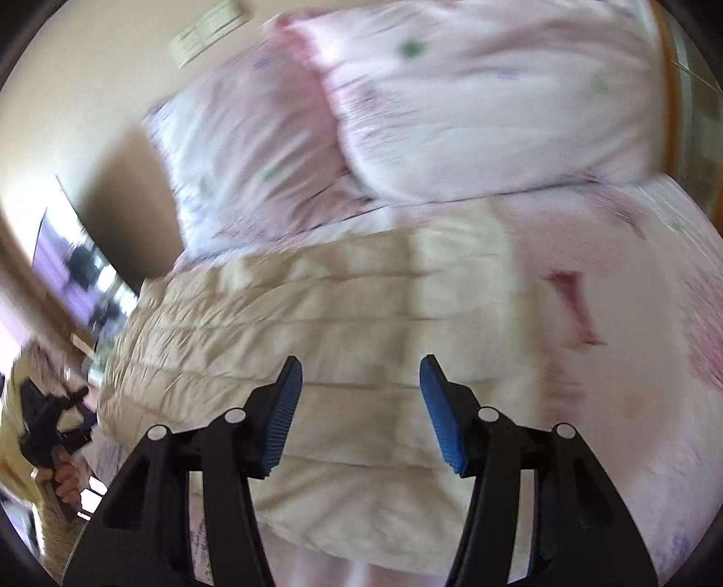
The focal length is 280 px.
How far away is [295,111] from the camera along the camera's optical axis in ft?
1.19

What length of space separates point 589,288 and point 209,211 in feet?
1.95

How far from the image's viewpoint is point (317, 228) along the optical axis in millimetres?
458

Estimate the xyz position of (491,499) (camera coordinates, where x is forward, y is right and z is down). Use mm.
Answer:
(44, 30, 46)

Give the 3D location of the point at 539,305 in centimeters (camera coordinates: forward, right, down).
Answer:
(19.9, 15.3, 0.9)

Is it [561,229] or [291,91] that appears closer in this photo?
[561,229]

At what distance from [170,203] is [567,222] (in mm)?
921

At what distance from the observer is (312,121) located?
37.7cm

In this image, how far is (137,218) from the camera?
67.4 centimetres

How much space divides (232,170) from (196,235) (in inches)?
7.14

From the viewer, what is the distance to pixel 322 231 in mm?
445

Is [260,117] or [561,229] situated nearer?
[561,229]

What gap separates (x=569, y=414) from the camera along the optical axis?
0.452 feet

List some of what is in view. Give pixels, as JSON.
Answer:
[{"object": "cream jacket", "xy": [339, 361]}]

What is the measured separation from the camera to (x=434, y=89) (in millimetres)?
269

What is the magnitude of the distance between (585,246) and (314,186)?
39.8 centimetres

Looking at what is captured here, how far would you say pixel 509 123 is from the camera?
0.26m
